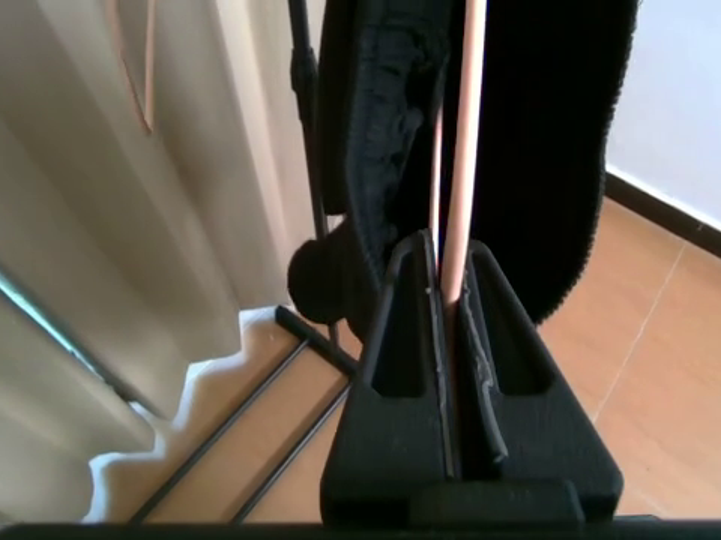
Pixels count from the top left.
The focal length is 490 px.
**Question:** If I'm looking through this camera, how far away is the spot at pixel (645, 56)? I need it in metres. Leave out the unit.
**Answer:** 1.225

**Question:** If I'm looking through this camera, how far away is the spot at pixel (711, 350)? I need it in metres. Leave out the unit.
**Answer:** 1.209

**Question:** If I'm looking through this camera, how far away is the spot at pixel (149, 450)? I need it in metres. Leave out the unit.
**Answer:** 1.107

